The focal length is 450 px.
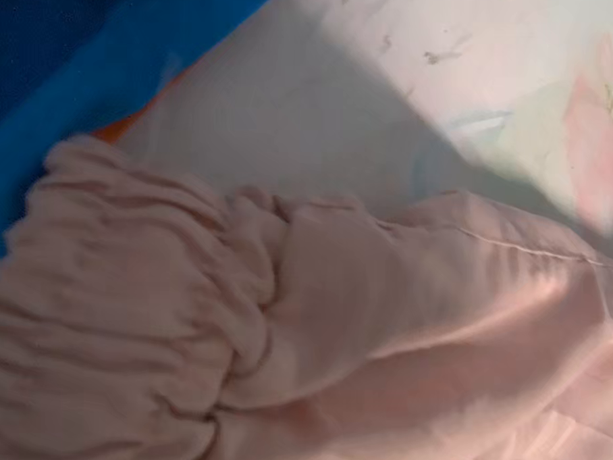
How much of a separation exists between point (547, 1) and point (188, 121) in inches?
7.40

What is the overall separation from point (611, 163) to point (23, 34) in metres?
0.302

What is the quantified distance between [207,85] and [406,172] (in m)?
0.076

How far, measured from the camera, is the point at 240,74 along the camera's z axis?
5.06 inches

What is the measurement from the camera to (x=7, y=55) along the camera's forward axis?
0.095 metres

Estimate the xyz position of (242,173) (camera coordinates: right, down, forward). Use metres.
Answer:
(-0.016, -0.014, 0.131)

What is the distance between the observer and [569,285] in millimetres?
170

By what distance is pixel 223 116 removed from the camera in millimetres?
127

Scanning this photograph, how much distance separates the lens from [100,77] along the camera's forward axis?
0.104 m

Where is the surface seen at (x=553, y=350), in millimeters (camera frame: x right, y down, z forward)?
(92, 42, 153)

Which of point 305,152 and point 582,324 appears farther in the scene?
point 582,324

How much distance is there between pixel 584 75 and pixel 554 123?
4.2cm

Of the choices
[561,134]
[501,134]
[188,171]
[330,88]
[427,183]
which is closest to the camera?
[188,171]

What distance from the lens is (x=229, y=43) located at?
0.416 ft

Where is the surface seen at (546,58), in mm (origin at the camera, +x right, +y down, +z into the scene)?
(120, -80, 214)

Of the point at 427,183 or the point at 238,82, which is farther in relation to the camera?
the point at 427,183

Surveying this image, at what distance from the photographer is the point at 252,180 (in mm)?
132

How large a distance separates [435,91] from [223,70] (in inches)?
3.32

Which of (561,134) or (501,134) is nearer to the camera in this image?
(501,134)

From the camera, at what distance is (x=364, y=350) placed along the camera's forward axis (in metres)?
0.118

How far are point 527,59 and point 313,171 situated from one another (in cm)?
13.2

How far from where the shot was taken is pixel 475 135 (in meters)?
0.187

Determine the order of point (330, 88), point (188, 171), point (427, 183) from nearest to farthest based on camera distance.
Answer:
point (188, 171) → point (330, 88) → point (427, 183)
